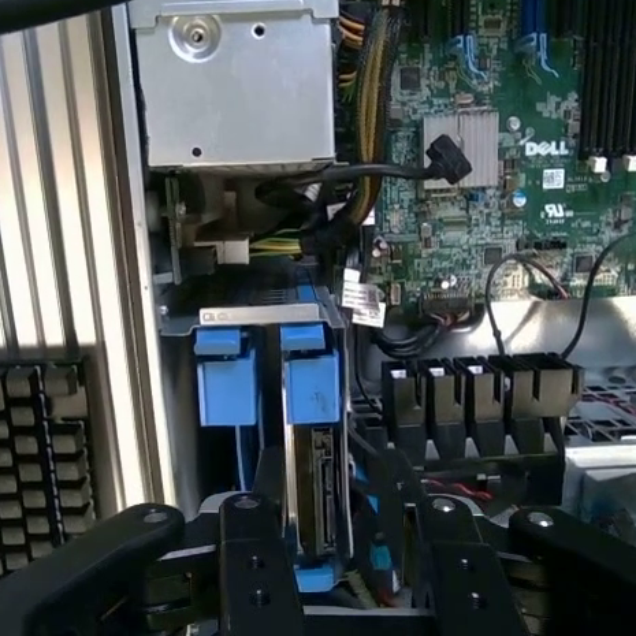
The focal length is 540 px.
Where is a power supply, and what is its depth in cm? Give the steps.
Position in the image: (237, 75)
Endpoints: (138, 73), (333, 73)
Size in pixels = 333 − 138 = 195 px
True size ≈ 6.2 cm
Depth = focal length × true size ÷ size in pixels = 540 × 6.2 ÷ 195 = 17.2 cm
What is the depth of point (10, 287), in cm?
35.6
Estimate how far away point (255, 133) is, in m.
0.176
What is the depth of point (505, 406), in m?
0.281
